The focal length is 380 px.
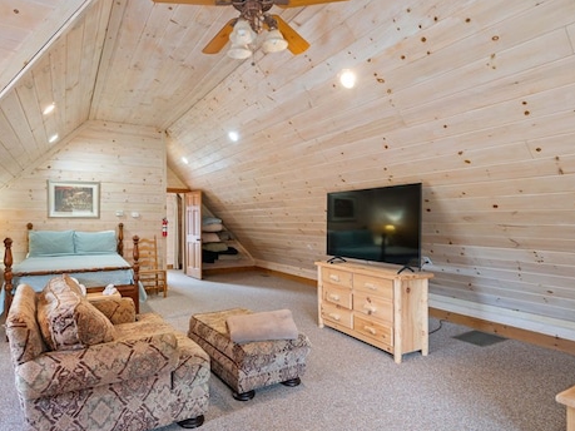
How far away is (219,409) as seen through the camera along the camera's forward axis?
2.62 m

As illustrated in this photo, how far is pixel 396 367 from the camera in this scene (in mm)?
3370

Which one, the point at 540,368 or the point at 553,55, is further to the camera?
the point at 540,368

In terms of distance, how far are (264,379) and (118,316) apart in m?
1.37

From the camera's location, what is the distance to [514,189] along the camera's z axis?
2.99m

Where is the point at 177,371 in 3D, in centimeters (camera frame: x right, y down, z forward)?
(-68, 96, 233)

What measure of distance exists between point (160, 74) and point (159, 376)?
299 centimetres

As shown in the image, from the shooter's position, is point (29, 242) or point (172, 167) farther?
point (172, 167)

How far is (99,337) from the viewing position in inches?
84.6

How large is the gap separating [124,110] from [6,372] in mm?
3628

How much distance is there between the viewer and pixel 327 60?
3.08m

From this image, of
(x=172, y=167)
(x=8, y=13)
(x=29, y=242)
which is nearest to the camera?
(x=8, y=13)

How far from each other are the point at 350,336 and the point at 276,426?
6.20 ft

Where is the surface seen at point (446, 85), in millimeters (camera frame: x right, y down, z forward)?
(1087, -892, 2623)

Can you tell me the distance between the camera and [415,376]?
319 cm

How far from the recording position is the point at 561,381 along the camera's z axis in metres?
3.11

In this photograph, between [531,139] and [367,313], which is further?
[367,313]

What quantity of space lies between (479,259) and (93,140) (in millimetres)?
5767

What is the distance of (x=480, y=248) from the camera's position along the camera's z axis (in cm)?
372

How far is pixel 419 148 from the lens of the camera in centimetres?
324

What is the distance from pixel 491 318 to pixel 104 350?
3898 millimetres

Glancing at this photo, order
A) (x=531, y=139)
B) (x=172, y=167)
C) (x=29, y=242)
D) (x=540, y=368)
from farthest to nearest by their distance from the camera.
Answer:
(x=172, y=167), (x=29, y=242), (x=540, y=368), (x=531, y=139)

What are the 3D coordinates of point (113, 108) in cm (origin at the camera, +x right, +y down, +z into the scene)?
(-248, -153, 526)
